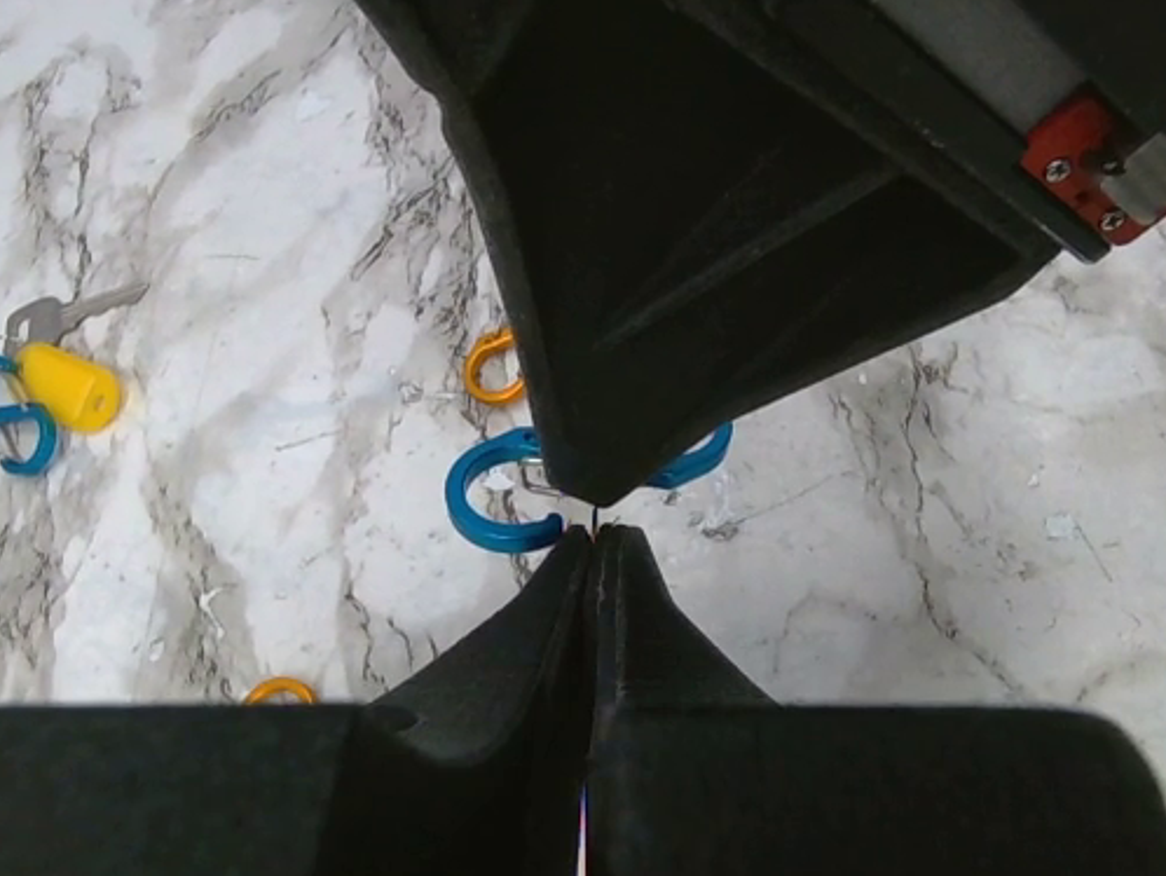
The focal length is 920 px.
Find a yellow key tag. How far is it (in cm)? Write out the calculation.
Position in the image: (76, 387)
Edges: (54, 415), (79, 357)
Span in the image = √((79 - 54)² + (415 - 357)²) = 63 px
True span ≈ 2.0 cm
Depth = focal length × true span / span in the image = 920 × 2.0 / 63 = 29.2 cm
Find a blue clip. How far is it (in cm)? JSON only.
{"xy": [22, 411], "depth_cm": 29.5}
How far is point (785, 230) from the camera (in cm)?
9.7
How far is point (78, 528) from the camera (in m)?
0.282
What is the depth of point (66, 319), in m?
0.319
